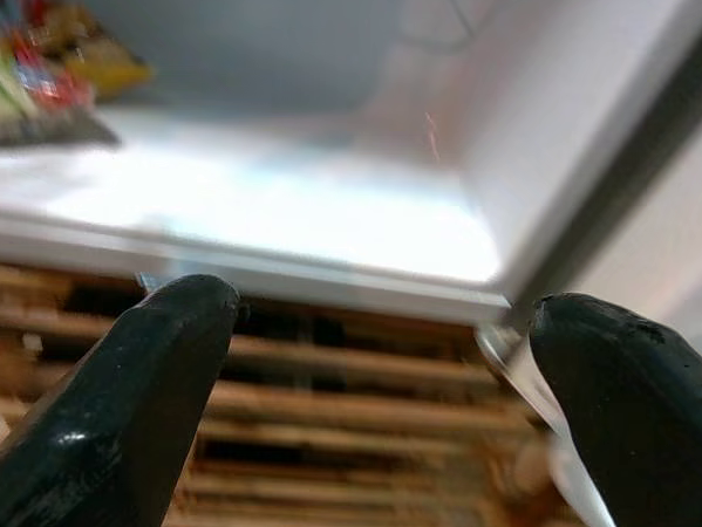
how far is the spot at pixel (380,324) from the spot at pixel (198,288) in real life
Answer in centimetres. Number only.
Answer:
17.9
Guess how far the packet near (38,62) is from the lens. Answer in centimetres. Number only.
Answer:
24.6
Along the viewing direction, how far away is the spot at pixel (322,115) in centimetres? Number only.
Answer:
36.0
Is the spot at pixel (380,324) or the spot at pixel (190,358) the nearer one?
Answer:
spot at pixel (190,358)
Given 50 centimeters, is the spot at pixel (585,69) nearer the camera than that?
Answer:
yes
